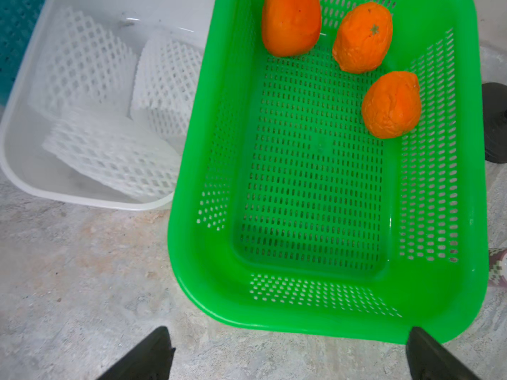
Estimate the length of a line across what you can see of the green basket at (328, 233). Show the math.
Real size ≈ 27.2 cm
Edge pixels: (183, 158), (483, 158)
Size in pixels = 483 - 183 = 300 px
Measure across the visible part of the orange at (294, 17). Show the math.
Real size ≈ 6.8 cm
Edge pixels: (262, 17), (321, 17)
Size in pixels = 321 - 262 = 59 px
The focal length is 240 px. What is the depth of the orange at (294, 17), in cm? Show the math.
Depth = focal length * real size / size in pixels = 240 * 6.8 / 59 = 27.7 cm
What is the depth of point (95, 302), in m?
0.25
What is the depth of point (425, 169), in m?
0.27
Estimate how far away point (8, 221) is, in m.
0.25
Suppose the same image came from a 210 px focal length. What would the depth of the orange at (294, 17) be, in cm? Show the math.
Depth = focal length * real size / size in pixels = 210 * 6.8 / 59 = 24.2 cm
